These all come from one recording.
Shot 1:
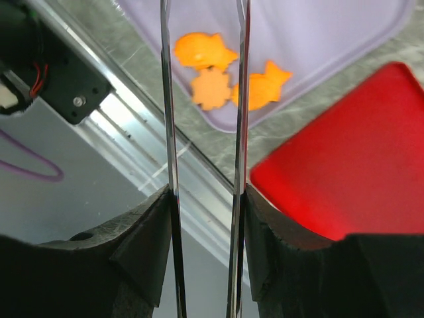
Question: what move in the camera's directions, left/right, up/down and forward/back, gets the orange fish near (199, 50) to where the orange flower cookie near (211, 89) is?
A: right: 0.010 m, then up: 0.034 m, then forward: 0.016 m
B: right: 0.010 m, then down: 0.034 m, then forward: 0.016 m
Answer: B

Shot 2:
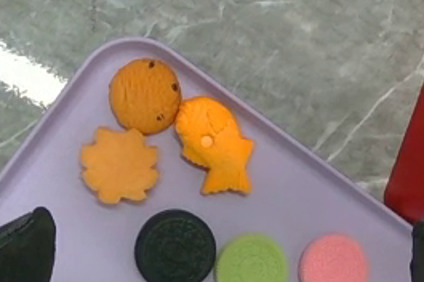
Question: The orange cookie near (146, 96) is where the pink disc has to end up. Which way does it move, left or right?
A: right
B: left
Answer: B

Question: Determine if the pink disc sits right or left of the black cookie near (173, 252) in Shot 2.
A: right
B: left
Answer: A

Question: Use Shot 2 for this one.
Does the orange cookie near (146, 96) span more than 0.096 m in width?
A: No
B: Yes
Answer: A

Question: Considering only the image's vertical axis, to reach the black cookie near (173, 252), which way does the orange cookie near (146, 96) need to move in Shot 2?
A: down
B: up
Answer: A

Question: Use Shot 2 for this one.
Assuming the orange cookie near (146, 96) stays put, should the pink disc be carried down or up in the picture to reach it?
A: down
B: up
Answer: B

